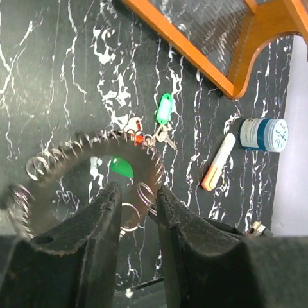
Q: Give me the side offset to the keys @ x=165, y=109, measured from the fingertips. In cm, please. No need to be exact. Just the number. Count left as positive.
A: -4
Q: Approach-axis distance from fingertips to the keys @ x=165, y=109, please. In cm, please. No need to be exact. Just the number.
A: 24
